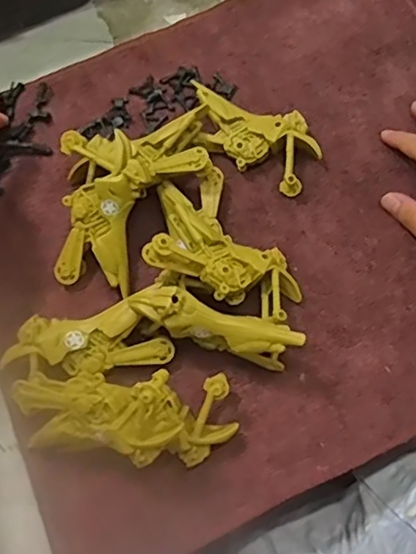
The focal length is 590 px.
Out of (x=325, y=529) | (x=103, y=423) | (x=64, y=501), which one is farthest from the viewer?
(x=325, y=529)

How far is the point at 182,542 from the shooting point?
1.191ft

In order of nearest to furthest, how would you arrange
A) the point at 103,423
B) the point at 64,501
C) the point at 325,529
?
1. the point at 103,423
2. the point at 64,501
3. the point at 325,529

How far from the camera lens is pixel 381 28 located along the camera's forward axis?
424 millimetres

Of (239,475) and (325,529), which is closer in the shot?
(239,475)

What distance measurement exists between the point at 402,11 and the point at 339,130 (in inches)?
4.47

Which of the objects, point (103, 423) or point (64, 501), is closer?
point (103, 423)

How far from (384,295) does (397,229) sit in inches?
1.88

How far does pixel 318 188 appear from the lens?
15.96 inches

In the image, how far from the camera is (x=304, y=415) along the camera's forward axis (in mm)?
371

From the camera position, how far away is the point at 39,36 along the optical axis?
46.4 cm

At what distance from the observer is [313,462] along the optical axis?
36.6 centimetres

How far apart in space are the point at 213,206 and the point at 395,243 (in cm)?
12.7

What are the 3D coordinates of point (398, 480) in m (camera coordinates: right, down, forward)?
(0.133, 0.141, 0.406)

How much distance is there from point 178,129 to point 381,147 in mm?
145

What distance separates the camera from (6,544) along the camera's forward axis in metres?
0.381

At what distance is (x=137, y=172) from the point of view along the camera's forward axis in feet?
1.215

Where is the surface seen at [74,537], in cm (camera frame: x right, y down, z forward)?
(-7.7, 15.4, 37.3)

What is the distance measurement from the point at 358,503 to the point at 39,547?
0.210 metres

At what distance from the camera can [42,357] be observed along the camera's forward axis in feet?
1.221

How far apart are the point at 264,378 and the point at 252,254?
79mm

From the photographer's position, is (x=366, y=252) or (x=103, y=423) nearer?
(x=103, y=423)

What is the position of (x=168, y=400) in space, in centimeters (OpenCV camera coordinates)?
(-2.2, 7.2, 35.8)
